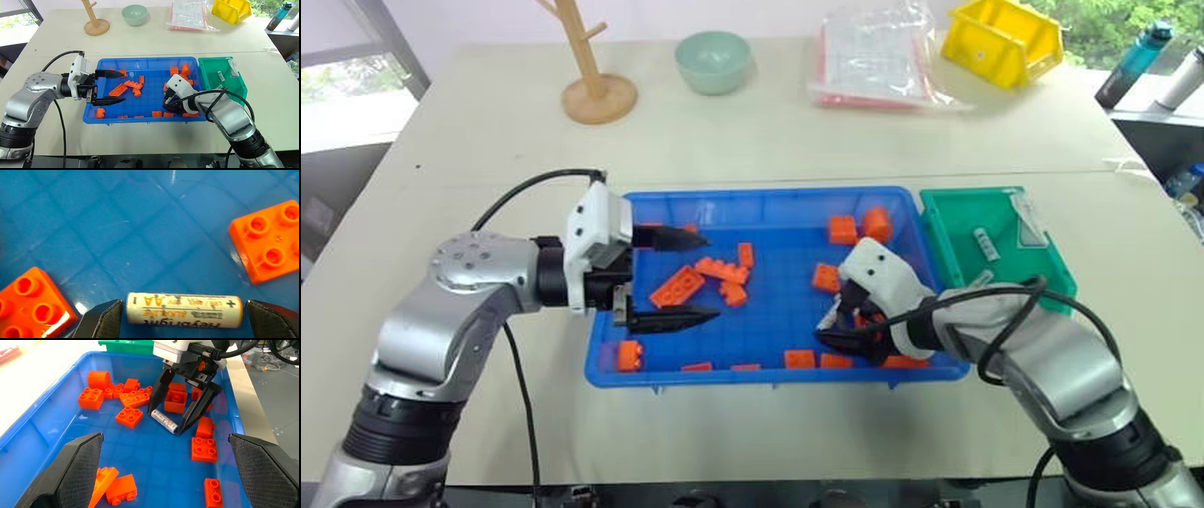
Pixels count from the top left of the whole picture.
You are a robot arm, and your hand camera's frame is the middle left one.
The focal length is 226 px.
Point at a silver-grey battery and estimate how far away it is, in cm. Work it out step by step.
Location: (183, 310)
Endpoints: (126, 308), (243, 312)
Size in pixels = sqrt((243 - 126)^2 + (312 - 308)^2) = 117 px
Physical size ≈ 5.2 cm
Distance = focal length * physical size / size in pixels = 226 * 5.2 / 117 = 10.0 cm
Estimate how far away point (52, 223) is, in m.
0.13
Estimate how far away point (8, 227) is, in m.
0.13
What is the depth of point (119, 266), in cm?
11.9
